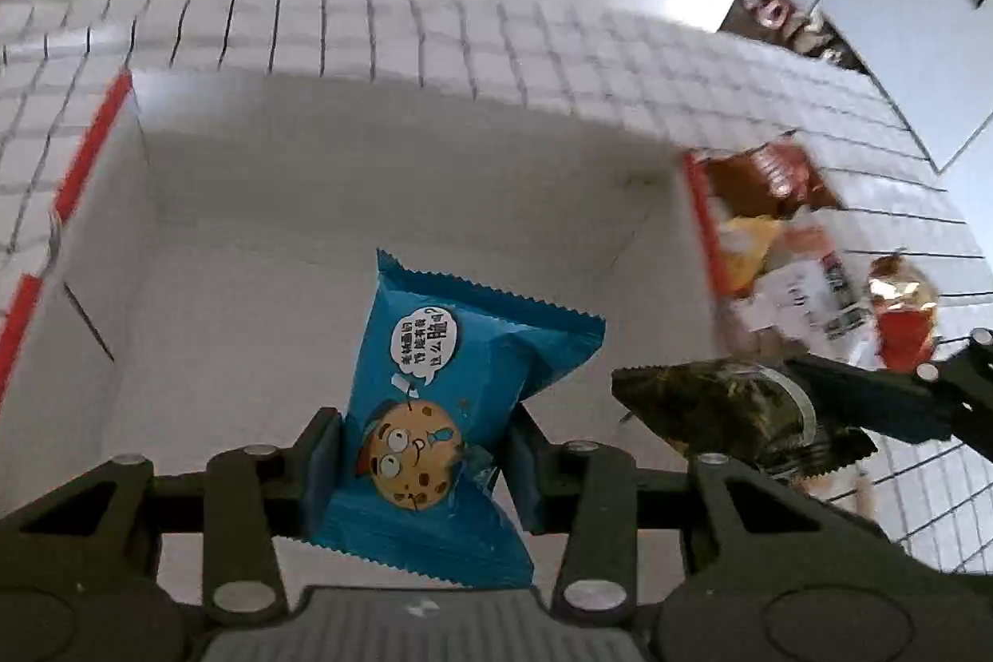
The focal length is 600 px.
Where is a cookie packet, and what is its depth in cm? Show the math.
Location: (456, 352)
Endpoints: (410, 571), (492, 289)
Span in pixels = √((492 - 410)² + (571 - 289)²) = 294 px
Actual span ≈ 6.5 cm
Distance = focal length × actual span / span in pixels = 600 × 6.5 / 294 = 13.3 cm
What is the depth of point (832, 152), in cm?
47.0
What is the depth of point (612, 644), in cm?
5.0
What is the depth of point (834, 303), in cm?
32.1
